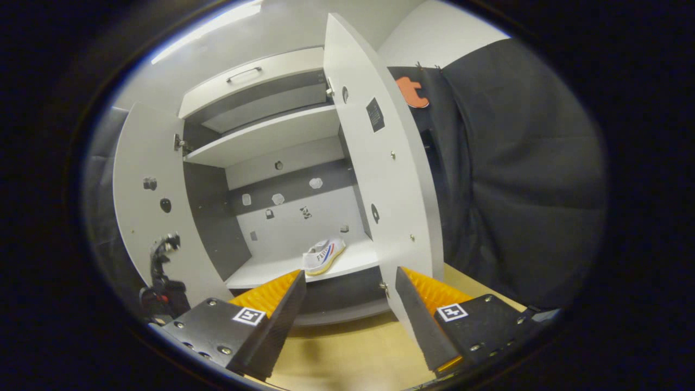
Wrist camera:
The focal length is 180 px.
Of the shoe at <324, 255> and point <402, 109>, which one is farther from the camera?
the shoe at <324, 255>
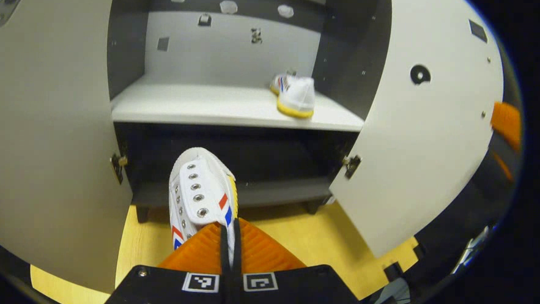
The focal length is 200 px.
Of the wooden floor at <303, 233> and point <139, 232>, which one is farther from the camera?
the wooden floor at <303, 233>
